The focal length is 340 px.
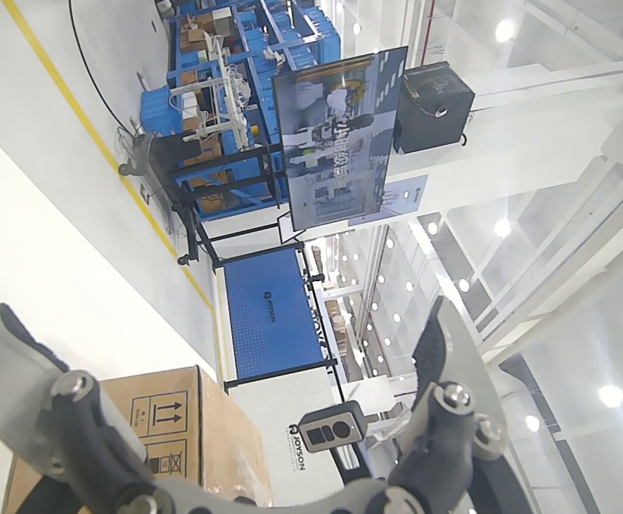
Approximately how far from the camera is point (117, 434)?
6.6cm

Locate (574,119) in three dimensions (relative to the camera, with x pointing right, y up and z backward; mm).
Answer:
(2479, 1294, -3424)

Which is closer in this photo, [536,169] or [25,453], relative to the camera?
[25,453]

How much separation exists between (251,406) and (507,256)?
13.333 feet

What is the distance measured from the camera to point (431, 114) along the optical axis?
333.5cm

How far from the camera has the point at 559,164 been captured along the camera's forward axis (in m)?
3.816

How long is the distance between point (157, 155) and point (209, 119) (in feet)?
2.079

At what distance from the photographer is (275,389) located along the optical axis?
3.160 meters

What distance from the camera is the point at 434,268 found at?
5.598m

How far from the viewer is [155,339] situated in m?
0.573

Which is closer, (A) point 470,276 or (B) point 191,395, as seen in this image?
(B) point 191,395

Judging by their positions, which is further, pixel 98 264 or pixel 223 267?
pixel 223 267

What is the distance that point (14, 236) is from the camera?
0.957 ft

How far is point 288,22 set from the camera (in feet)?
13.777

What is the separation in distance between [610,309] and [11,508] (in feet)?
17.751

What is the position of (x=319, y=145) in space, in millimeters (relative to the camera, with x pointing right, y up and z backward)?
(53, 784, -2463)

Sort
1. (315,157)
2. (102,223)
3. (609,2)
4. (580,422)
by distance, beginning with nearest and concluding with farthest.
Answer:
(102,223) → (315,157) → (609,2) → (580,422)

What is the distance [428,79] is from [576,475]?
5241 millimetres

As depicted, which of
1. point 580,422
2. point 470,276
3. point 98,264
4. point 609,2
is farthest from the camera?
point 470,276

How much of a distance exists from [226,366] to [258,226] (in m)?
1.510

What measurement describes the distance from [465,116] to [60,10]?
10.886ft

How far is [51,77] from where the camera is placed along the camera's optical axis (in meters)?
1.521

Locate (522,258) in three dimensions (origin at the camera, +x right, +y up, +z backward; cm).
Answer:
(283.0, -2.4, -477.8)
